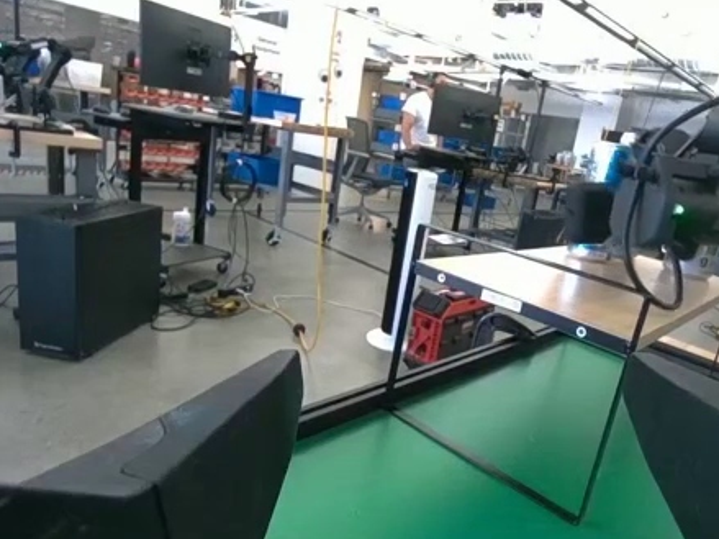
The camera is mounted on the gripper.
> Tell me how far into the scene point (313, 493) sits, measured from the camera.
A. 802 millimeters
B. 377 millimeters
B
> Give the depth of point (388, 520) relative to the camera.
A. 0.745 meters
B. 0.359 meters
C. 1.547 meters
B
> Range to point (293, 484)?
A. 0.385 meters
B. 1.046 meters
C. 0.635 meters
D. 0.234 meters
A
